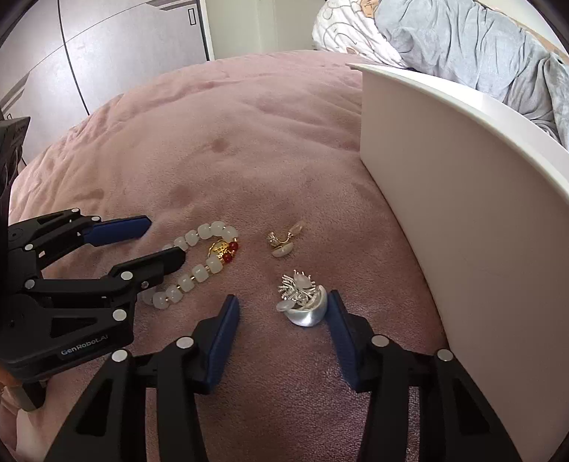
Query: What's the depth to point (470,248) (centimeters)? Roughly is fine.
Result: 7 centimeters
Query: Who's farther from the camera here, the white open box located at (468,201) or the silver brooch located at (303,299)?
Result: The silver brooch
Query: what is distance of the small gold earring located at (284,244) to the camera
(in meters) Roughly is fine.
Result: 0.14 meters
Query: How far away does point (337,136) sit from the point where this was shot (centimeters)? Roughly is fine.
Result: 24 centimeters
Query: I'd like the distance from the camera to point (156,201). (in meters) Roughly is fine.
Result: 0.17 meters
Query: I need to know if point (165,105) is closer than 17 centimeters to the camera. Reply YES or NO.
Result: NO
